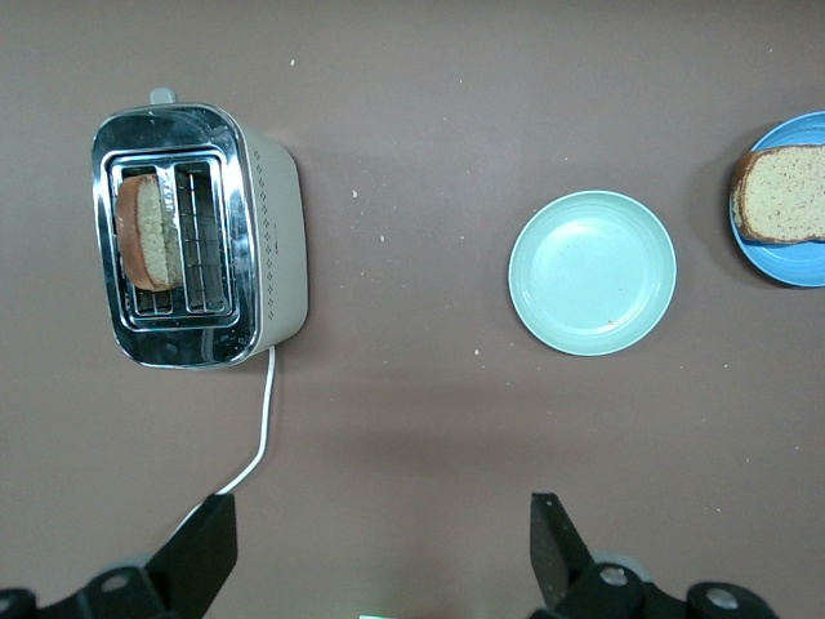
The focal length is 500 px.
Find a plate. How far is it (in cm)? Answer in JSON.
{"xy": [594, 257], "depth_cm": 60.7}
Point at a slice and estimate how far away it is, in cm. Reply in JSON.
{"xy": [147, 232], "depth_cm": 43.1}
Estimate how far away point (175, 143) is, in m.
0.450
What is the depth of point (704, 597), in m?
0.096
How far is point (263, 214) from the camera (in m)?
0.486
